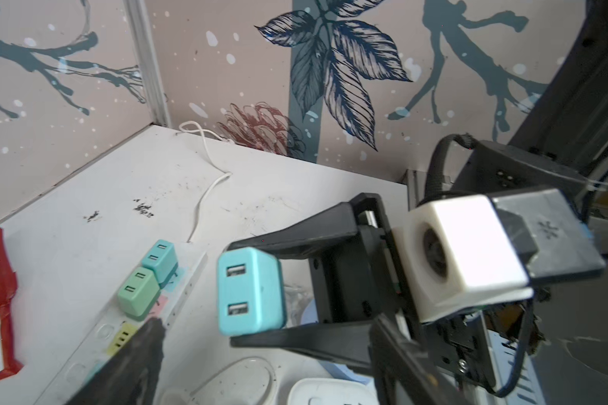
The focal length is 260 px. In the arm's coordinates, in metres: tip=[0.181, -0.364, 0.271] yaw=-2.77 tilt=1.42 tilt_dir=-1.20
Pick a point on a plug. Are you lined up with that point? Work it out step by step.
Plug: at (251, 291)
Spot straight below the gripper: below the picture
Offset right in the picture ~ -0.006 m
Offset up in the picture ~ 0.030 m
Picture right, in the arm's axes = (cos(yaw), sin(yaw)) = (cos(-2.77), sin(-2.77)) = (-0.932, -0.363)
Picture up, in the arm's axes = (-sin(yaw), cos(yaw)) = (0.363, -0.932)
Move = offset right * picture right + offset up * picture up = -0.006 * (-0.932, -0.363) + 0.030 * (0.363, -0.932) = (0.016, -0.026) m
Target = tip + move = (0.181, -0.364) + (0.016, -0.026) = (0.197, -0.390) m
Distance to move = sqrt(0.016**2 + (-0.026)**2) = 0.031 m
Lined up (within 0.02 m)? 0.031 >= 0.02, so no
